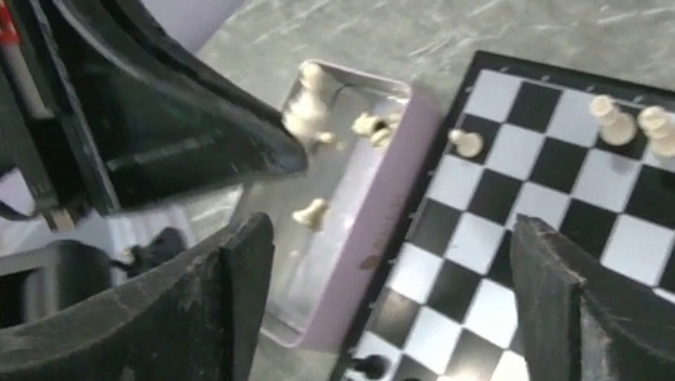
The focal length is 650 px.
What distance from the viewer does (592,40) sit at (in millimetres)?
406

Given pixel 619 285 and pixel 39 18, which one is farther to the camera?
pixel 39 18

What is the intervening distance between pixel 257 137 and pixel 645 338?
0.219 m

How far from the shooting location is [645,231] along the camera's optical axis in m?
0.336

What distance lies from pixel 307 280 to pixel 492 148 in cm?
17.5

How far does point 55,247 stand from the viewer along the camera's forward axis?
1.529 feet

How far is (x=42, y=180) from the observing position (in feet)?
0.851

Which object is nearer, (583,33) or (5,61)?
(5,61)

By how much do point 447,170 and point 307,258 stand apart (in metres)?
0.137

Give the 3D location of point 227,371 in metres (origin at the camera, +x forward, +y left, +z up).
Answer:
(0.114, 0.018, -0.030)

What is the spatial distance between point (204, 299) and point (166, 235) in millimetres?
522

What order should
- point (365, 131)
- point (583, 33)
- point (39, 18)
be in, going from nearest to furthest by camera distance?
point (39, 18), point (583, 33), point (365, 131)

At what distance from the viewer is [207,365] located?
0.105 meters

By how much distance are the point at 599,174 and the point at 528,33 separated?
13.0cm

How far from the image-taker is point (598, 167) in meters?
0.362

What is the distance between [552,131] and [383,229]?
12.9cm

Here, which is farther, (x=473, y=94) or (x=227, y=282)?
(x=473, y=94)

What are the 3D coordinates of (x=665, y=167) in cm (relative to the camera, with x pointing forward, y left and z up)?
(33.8, -18.2, 1.2)

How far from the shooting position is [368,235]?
1.418 feet

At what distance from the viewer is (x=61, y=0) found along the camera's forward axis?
23.7 centimetres

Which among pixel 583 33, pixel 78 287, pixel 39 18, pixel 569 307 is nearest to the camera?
pixel 569 307

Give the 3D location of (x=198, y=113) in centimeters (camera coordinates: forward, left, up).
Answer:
(26.8, 5.5, 3.1)

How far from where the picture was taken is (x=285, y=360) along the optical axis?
0.488 m
